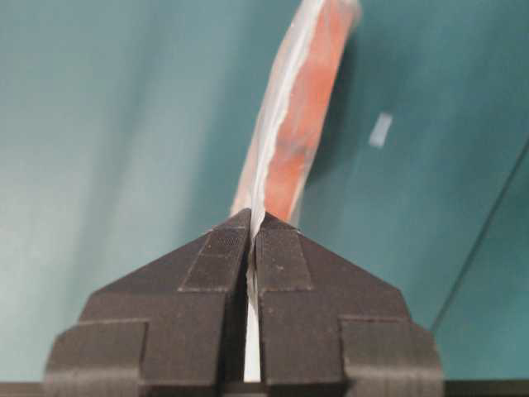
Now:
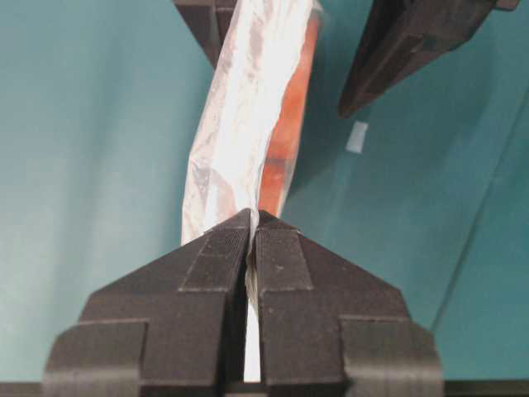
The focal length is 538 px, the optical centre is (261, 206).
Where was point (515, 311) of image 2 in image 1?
[518, 314]
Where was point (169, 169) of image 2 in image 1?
[194, 149]
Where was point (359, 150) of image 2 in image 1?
[381, 144]
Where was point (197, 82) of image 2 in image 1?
[229, 64]
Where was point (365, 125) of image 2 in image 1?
[390, 118]
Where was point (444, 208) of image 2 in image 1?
[458, 207]
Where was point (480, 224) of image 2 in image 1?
[492, 226]
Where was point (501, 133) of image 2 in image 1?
[521, 138]
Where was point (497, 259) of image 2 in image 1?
[505, 261]
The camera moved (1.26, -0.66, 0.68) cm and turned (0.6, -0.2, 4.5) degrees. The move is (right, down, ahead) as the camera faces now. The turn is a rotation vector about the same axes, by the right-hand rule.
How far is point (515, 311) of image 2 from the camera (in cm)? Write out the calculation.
Same point in image 1: (518, 314)
Lens distortion: small
With the camera's turn undone = (518, 314) rotated by (-0.6, 0.2, -4.5) degrees = (529, 299)
Shift in x = 529 - 515 = 14 px
Pixels from centre = 529 - 261 = 268 px
Depth = (focal length * move right - pixels from centre * move ahead) / shift = (538 * 1.26 - 268 * 0.68) / 14 = (677.88 - 182.24) / 14 = 495.64 / 14 = 35.4 cm
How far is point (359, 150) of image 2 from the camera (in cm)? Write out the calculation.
Same point in image 1: (381, 144)
Lens distortion: small
With the camera's turn undone = (381, 144) rotated by (-0.6, 0.2, -4.5) degrees = (378, 140)
Shift in x = 378 - 359 = 19 px
Pixels from centre = 378 - 261 = 117 px
Depth = (focal length * move right - pixels from centre * move ahead) / shift = (538 * 1.26 - 117 * 0.68) / 19 = (677.88 - 79.56) / 19 = 598.32 / 19 = 31.5 cm
